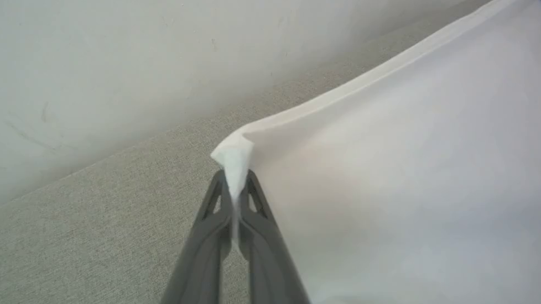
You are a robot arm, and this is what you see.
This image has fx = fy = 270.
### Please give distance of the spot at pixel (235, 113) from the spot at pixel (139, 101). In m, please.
approximately 0.162 m

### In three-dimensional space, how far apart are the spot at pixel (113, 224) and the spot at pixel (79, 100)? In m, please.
approximately 0.200 m

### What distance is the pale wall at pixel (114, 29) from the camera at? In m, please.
approximately 0.280 m

